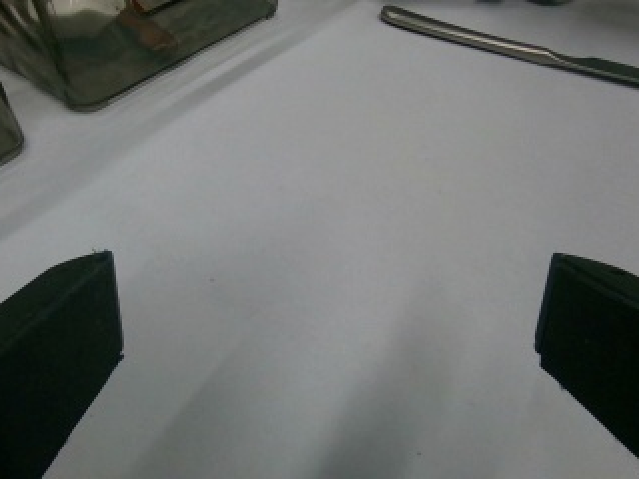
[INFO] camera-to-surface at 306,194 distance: 0.178 meters
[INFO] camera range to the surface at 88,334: 0.072 meters
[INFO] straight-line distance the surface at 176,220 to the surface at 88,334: 0.090 meters
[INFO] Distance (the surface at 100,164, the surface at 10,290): 0.061 meters
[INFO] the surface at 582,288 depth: 0.078 meters
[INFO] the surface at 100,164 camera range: 0.169 meters
